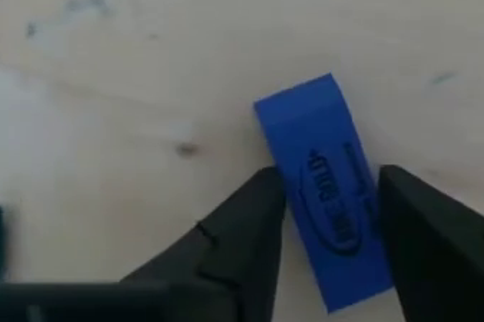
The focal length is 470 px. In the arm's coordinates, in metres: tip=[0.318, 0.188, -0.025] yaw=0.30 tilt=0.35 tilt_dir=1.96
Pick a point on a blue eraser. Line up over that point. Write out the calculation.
Blue eraser: pixel (318, 179)
Spot straight below the gripper: (330, 189)
Offset right in the picture ≈ -0.003 m
Offset up in the picture ≈ 0.006 m
Picture right, in the arm's axes = (cos(yaw), sin(yaw)) = (cos(0.30), sin(0.30)) = (0.955, 0.296)
Picture up, in the arm's axes = (-sin(yaw), cos(yaw)) = (-0.296, 0.955)
Move = offset right × picture right + offset up × picture up = -0.003 × (0.955, 0.296) + 0.006 × (-0.296, 0.955) = (-0.005, 0.005) m
Target = tip + move = (0.318, 0.188) + (-0.005, 0.005) = (0.313, 0.193) m
Distance to move = √((-0.005)² + 0.005²) = 0.007 m
Lined up already (within 0.02 m)? 0.007 < 0.02, so yes
